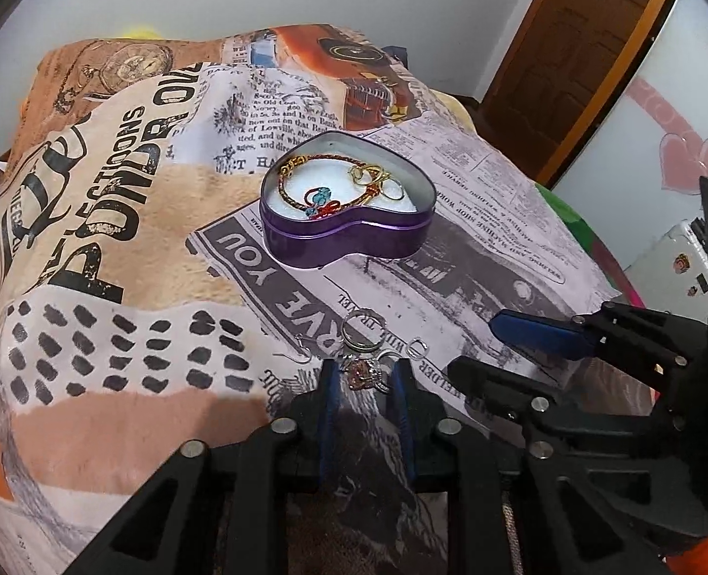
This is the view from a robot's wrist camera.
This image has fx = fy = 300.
Operator: Find the purple heart-shaped tin and give the pixel.
Robot: (347, 231)
Operator: The point at (525, 234) vs the newspaper-print blanket seen at (120, 251): how much deeper into the scene is the first in cm? Leave out the unit.
Robot: 10.0
Operator: Work out how far the point at (250, 120) is from the camera's viewpoint. [cm] Leave out the unit.
Robot: 22.0
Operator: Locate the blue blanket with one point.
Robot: Not in view
Operator: i need the depth for the point at (628, 326)
[cm] Leave out the unit.
Robot: 10.9
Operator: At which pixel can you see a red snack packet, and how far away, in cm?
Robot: Not visible
